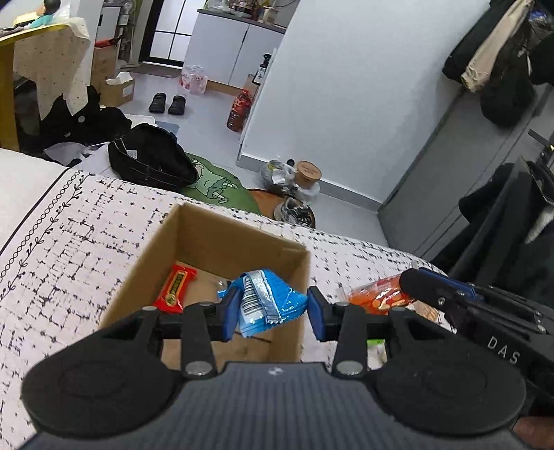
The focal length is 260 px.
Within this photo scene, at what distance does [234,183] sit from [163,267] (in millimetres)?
996

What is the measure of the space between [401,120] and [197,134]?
3.799 ft

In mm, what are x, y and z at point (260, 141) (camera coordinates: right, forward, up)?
(-74, 1278, 463)

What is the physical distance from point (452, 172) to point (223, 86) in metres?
1.977

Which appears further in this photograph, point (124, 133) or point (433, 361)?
point (124, 133)

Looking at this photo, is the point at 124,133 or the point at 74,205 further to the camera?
the point at 124,133

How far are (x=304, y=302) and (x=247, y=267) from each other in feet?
0.566

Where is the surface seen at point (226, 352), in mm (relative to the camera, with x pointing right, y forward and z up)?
(-52, 252, -131)

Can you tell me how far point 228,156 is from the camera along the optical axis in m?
1.377

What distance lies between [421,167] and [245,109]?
43.10 inches

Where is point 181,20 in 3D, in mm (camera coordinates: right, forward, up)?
(-978, 1901, 2215)

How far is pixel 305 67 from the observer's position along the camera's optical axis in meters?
1.002

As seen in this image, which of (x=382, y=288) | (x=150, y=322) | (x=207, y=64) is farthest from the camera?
(x=207, y=64)

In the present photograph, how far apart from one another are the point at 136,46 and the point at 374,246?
307.5cm

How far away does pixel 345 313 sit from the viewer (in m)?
0.095

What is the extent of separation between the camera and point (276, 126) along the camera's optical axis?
122.0 cm

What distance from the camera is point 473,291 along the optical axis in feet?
0.425

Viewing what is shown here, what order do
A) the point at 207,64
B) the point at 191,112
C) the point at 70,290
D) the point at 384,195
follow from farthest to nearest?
the point at 207,64 → the point at 191,112 → the point at 384,195 → the point at 70,290

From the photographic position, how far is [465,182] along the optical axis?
2.957ft

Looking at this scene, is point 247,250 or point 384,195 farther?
point 384,195

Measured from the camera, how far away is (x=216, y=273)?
31.5 centimetres

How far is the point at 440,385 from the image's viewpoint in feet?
0.146

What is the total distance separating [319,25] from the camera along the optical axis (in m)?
0.846
